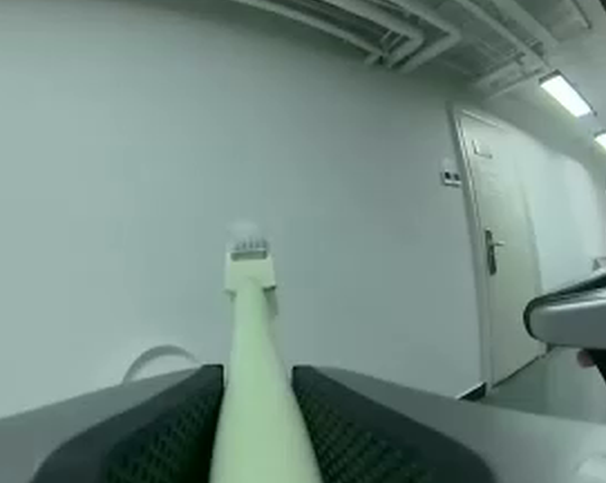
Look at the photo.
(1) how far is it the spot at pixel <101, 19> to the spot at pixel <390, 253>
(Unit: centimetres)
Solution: Looks like 173.4 centimetres.
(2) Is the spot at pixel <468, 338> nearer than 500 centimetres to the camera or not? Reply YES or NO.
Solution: YES
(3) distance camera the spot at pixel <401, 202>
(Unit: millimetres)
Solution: Close to 1854 millimetres.
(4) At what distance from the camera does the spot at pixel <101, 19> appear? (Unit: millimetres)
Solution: That's 1055 millimetres.
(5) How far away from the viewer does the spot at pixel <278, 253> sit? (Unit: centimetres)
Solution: It's 137.1 centimetres away.
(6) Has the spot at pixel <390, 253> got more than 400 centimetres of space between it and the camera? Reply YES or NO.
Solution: NO
